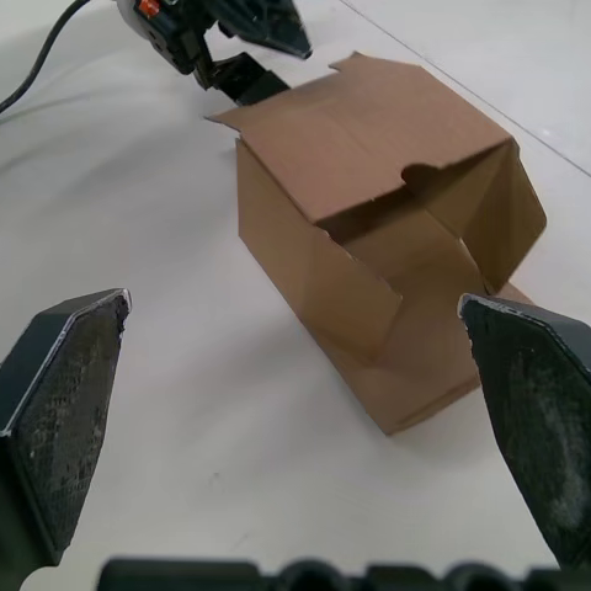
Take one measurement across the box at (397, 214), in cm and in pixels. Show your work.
Actual span ≈ 12.1 cm
Edges: (284, 296), (508, 135)
Apparent span = sqrt((508 - 284)^2 + (296 - 135)^2) = 276 px
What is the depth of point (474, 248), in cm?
24.6
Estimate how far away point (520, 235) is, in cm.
21.9
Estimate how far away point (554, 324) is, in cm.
7.5
